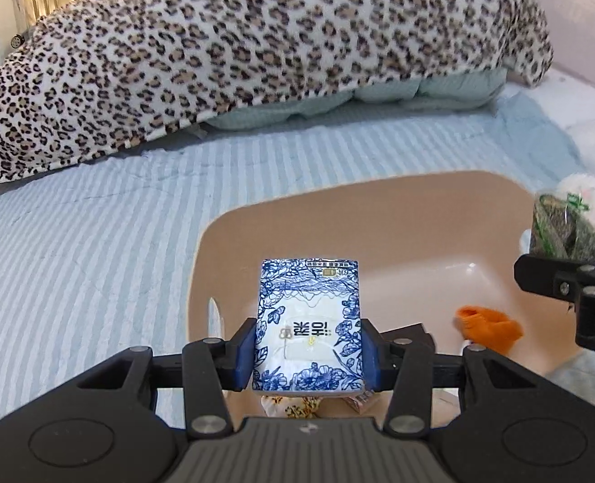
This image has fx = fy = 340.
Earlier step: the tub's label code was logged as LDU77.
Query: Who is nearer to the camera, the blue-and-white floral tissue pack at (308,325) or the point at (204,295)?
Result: The blue-and-white floral tissue pack at (308,325), I think.
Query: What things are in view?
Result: A tissue pack held in a black gripper, a beige tub with small items, a striped bedsheet and a leopard-print fabric item are in view.
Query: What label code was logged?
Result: LDU77
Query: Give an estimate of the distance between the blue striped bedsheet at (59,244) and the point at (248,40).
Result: Roughly 43.3 cm in a straight line.
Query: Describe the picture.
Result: A black gripper holds a blue-and-white floral pack above a beige tub of small items on a bed with a striped sheet.
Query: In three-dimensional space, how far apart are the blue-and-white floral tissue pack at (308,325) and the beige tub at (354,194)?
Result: About 17.8 cm apart.
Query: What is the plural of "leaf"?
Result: The plural of "leaf" is "leaves".
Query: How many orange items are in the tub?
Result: There is one orange item in the tub.
